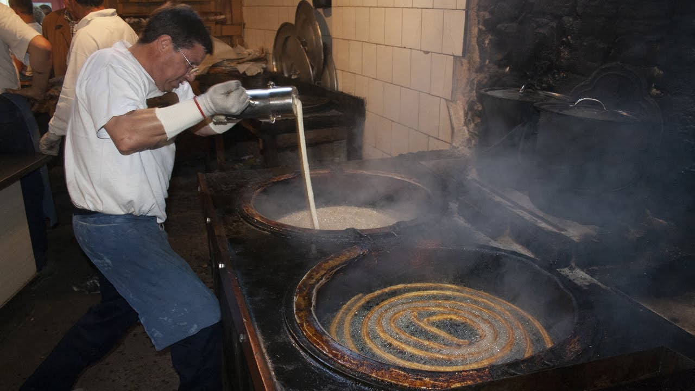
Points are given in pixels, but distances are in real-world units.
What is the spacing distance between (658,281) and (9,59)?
4.66 metres

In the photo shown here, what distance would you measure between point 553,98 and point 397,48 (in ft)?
5.62

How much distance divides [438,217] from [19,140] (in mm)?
3538

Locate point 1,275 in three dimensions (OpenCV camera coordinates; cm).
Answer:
(-238, 55, 342)

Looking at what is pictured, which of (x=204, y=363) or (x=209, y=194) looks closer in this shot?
(x=204, y=363)

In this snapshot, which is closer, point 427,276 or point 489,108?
point 427,276

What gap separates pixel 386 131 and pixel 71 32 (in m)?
2.85

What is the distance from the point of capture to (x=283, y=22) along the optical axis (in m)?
6.36

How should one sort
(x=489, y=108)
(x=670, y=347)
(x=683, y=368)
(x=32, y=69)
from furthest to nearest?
(x=32, y=69) > (x=489, y=108) > (x=670, y=347) > (x=683, y=368)

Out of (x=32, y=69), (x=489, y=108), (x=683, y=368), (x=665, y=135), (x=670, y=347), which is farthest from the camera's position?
(x=32, y=69)

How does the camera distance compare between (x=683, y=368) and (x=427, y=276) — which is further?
(x=427, y=276)

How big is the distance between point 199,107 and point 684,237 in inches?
78.8

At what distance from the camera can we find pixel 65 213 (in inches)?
205

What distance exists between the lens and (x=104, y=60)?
2078mm

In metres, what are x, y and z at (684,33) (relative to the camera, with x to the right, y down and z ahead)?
(1.29, -0.62, 1.91)

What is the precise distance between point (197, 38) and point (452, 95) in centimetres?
171

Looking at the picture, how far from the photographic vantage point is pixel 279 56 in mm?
6066

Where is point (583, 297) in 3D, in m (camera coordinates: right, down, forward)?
(0.78, 0.34, 1.64)

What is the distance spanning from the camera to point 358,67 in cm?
465

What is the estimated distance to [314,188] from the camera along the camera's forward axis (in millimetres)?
2932

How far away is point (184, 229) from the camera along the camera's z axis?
16.1 ft

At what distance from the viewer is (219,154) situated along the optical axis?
5.83 metres

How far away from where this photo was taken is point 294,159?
4.97 m
